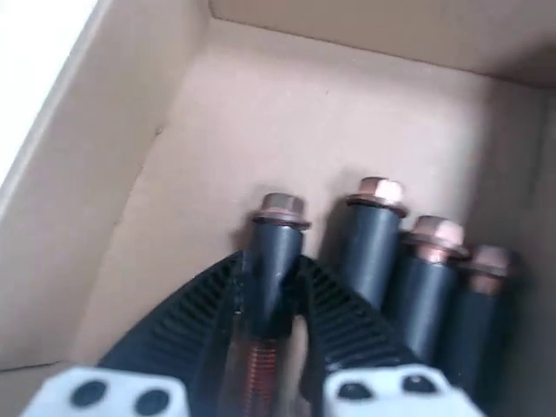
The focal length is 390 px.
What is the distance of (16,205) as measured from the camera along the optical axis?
119 millimetres

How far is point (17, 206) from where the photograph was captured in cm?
11.9

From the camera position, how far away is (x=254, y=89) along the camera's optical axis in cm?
17.2

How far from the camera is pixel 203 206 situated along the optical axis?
16.0cm

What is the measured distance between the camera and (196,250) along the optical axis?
15.5 centimetres

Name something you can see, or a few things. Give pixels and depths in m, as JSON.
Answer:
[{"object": "sleeved bolt", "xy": [278, 234], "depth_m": 0.131}, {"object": "cardboard box", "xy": [122, 174], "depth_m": 0.158}]

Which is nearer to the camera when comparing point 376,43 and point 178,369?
point 178,369

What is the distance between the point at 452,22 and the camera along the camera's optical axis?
0.15 meters

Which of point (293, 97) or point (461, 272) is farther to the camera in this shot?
point (293, 97)

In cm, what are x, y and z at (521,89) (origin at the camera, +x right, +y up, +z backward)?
(9.8, 4.9, -16.3)

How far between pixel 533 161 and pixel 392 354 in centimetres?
11.1

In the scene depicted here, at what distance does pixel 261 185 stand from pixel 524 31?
112 millimetres

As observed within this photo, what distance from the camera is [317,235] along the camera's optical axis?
15.3 centimetres

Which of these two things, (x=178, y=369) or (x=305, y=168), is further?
(x=305, y=168)

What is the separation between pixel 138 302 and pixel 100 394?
0.08 metres

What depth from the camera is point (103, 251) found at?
0.16m

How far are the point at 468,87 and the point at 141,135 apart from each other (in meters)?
0.14

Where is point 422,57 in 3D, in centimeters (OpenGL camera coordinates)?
(5.8, 6.4, -16.8)
